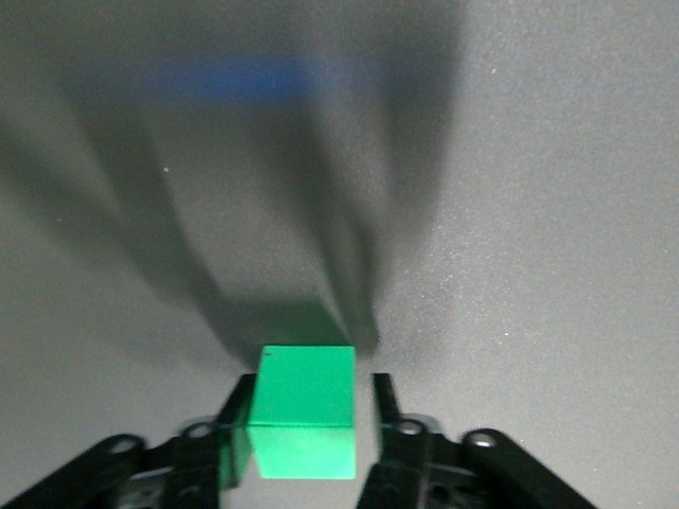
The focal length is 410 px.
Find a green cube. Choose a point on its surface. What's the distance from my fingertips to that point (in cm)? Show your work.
Where the fingertips would meet: at (317, 414), depth ~ 16.4 cm
Green cube: at (300, 426), depth ~ 12.5 cm
Forward = object depth - fingertip depth = 12.5 - 16.4 = -3.9 cm
Right of the fingertips ~ -0.2 cm
Down from the fingertips ~ -1.1 cm
Distance = sqrt(forward**2 + right**2 + down**2) = sqrt((-3.9)**2 + (-0.2)**2 + (-1.1)**2) = 4.1 cm
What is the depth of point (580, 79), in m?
0.10
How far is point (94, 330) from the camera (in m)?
0.15
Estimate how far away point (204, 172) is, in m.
0.12
